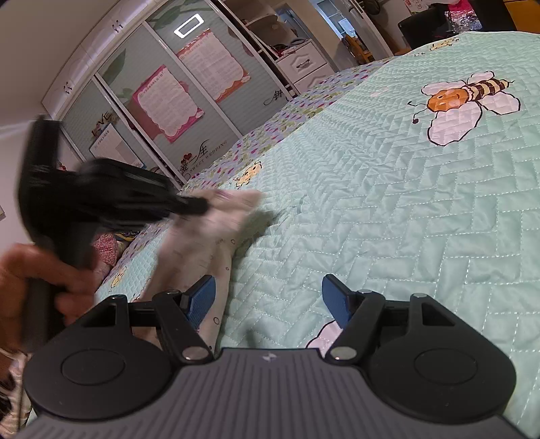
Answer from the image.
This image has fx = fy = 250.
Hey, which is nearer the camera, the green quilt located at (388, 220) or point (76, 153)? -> green quilt located at (388, 220)
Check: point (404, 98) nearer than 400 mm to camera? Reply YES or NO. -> YES
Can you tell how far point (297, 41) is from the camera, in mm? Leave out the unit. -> 1763
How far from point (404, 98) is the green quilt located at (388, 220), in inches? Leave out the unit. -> 9.7
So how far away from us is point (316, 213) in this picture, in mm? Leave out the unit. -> 224
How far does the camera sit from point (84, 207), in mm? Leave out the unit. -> 151
